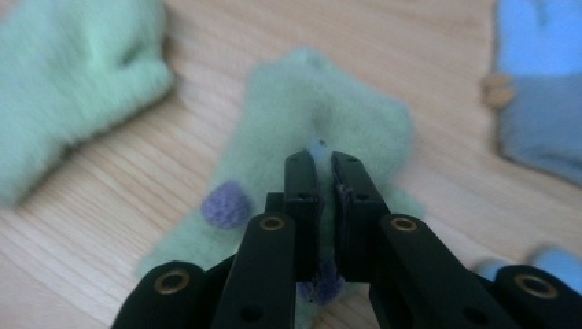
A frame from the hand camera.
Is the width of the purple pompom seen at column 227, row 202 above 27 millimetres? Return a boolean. False
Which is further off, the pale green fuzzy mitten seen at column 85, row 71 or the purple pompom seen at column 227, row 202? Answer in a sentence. Ranking the pale green fuzzy mitten seen at column 85, row 71 and the purple pompom seen at column 227, row 202 by depth, the farther comes out as the pale green fuzzy mitten.
